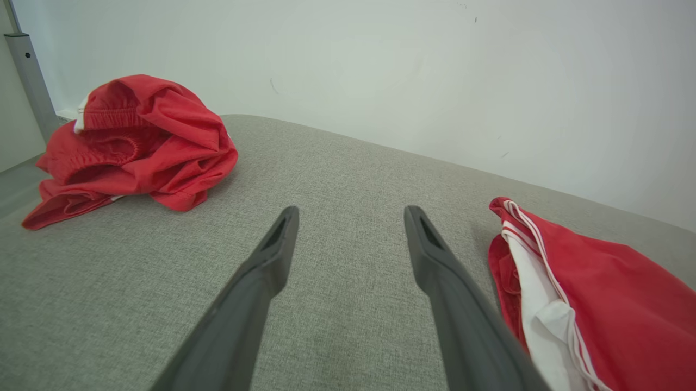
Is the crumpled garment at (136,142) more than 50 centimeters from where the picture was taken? No.
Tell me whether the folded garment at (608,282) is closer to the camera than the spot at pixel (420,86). Yes.
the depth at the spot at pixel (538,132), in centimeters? 57
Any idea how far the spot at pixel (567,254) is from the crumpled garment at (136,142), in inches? 15
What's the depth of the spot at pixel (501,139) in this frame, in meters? 0.58
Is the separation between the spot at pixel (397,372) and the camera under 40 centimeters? Yes.
